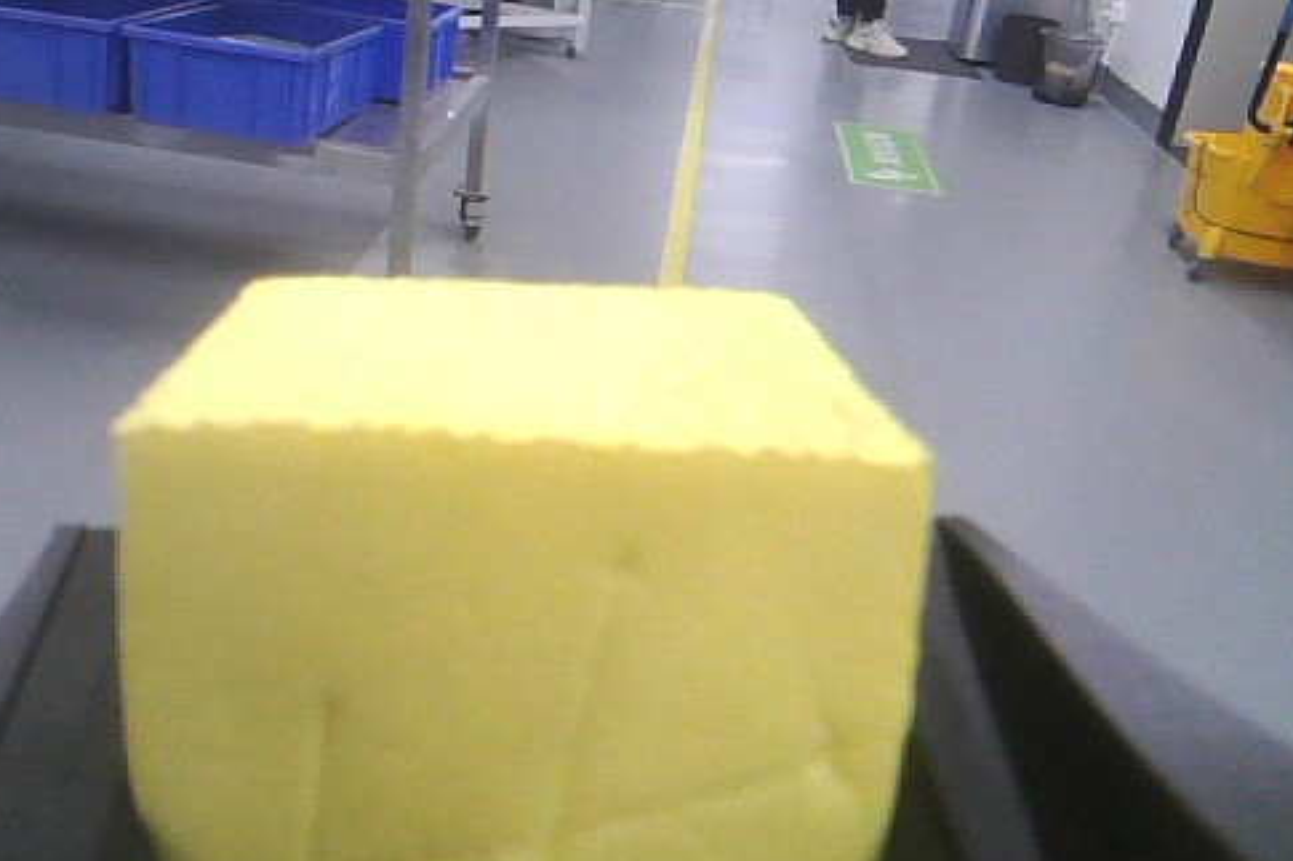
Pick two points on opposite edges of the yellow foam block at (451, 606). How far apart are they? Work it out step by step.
Real span ≈ 4.7 cm
Opposite edges: (118, 606), (921, 606)
Span in pixels = 921 - 118 = 803 px
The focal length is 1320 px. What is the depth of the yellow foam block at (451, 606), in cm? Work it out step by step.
Depth = focal length · real span / span in pixels = 1320 · 4.7 / 803 = 7.7 cm
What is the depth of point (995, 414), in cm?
245.7
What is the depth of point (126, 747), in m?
0.081
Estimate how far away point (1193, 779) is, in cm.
7.3
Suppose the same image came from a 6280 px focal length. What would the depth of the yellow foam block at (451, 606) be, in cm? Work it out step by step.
Depth = focal length · real span / span in pixels = 6280 · 4.7 / 803 = 36.8 cm
